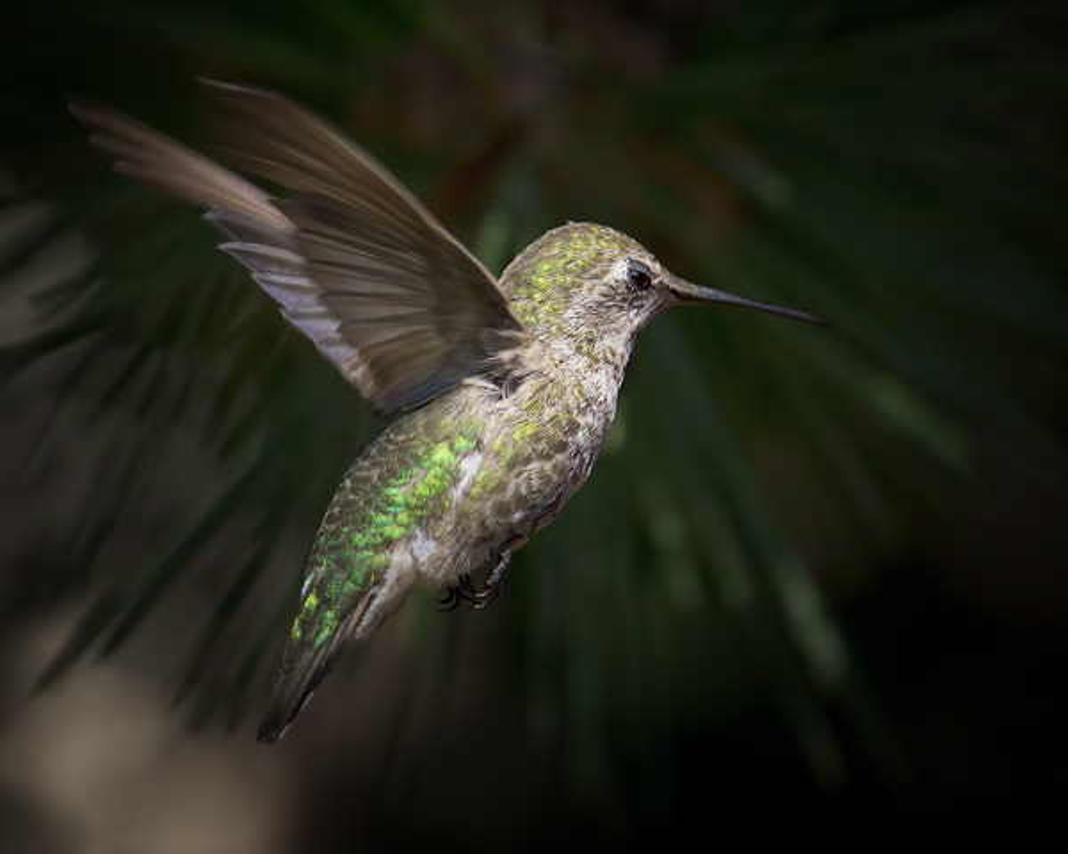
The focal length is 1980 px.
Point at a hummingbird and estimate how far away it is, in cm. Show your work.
Pixel: (417, 360)
Edge pixels: (251, 88), (524, 541)
Span in the image = sqrt((524 - 251)^2 + (541 - 88)^2) = 529 px
True span ≈ 6.0 cm
Distance from the camera = focal length * true span / span in the image = 1980 * 6.0 / 529 = 22.5 cm
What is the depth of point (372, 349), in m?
0.22
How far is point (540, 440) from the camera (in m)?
0.22
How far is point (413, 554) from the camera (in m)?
0.23
